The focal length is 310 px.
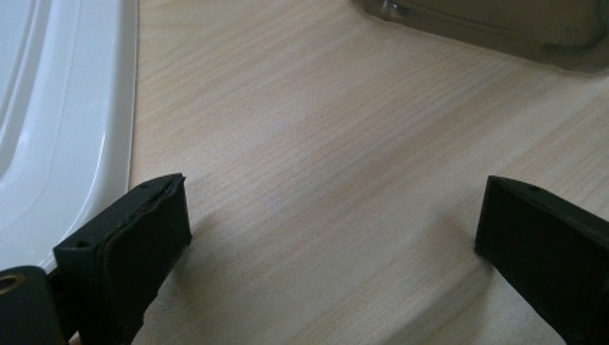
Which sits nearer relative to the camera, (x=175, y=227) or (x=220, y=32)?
(x=175, y=227)

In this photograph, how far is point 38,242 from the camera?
0.099 meters

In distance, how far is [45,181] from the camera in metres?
0.108

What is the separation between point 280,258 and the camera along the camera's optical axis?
0.320 feet

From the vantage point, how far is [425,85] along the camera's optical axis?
5.03 inches

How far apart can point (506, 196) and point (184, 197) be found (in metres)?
0.083

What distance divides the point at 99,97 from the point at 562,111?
184 mm

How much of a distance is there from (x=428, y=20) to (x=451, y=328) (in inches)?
5.02

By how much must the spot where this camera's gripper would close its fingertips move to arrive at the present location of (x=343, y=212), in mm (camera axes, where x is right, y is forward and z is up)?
(4, -10, -6)

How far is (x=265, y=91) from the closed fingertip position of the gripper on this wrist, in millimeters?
49

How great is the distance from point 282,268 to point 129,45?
11.7 centimetres

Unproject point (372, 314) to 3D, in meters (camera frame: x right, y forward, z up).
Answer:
(0.020, 0.091, -0.041)

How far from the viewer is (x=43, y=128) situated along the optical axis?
0.386ft

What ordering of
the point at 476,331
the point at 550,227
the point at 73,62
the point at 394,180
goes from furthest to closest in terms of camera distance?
the point at 73,62, the point at 394,180, the point at 476,331, the point at 550,227

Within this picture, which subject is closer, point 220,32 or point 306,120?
point 306,120

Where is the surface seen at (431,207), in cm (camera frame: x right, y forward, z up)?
(4.3, 10.5, -1.2)

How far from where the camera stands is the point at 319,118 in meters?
0.120

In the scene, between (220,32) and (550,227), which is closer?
(550,227)

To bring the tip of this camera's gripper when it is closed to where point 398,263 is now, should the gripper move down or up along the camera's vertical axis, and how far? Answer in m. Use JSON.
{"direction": "down", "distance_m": 0.021}

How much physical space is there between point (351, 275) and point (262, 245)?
2.9cm

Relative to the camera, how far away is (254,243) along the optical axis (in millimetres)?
99

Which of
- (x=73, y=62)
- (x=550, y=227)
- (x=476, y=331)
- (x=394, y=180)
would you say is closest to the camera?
(x=550, y=227)

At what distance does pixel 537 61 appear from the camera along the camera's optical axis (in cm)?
13.3

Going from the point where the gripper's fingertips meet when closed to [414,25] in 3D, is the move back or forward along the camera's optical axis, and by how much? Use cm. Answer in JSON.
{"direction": "forward", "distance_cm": 2.9}

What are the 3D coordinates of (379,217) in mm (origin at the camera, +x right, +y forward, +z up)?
(25, 103, -15)

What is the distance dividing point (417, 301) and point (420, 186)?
38mm

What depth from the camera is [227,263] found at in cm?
9.7
